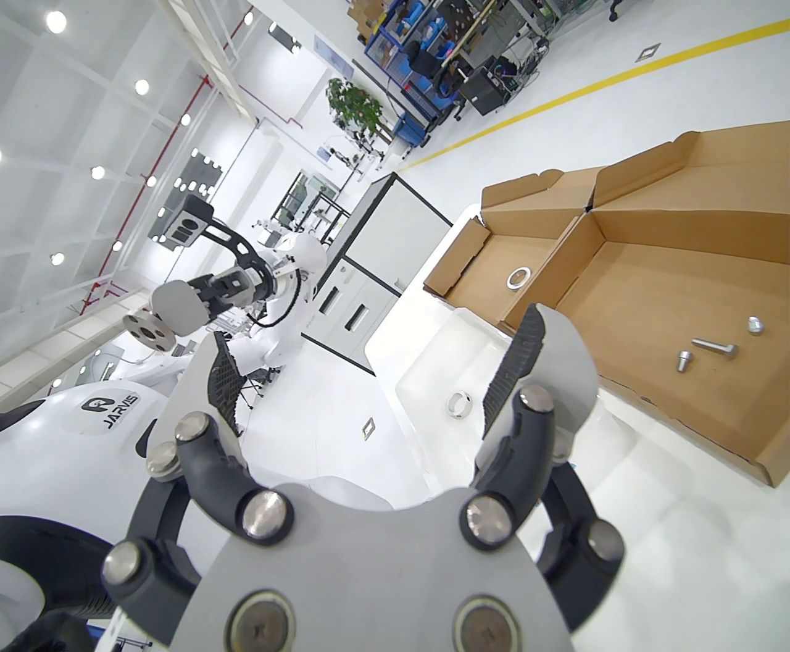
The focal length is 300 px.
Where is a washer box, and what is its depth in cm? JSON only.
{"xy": [525, 213], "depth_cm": 57.8}
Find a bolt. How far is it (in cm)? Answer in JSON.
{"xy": [121, 562], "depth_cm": 5.7}
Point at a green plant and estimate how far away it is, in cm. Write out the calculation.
Pixel: (352, 105)
Endpoints: (326, 90), (379, 120)
Span in pixels = √((379 - 326)² + (120 - 90)²) = 61 px
Actual span ≈ 100.4 cm
Distance = focal length · actual span / span in pixels = 300 · 100.4 / 61 = 493.8 cm
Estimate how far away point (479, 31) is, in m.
3.292
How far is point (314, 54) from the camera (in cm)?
443.7
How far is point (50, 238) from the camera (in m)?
3.660
